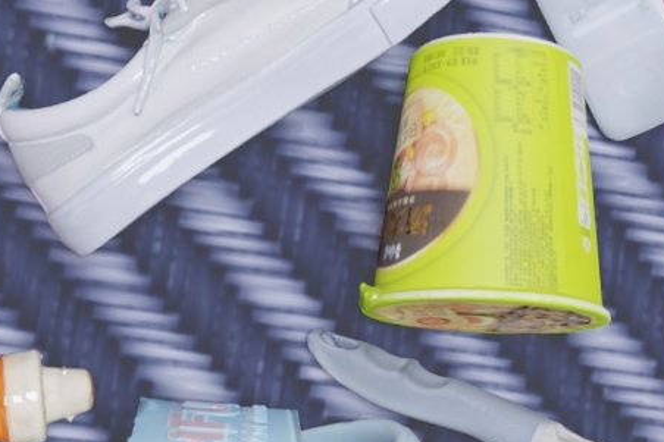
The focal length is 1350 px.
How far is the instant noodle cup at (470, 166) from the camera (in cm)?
61.3
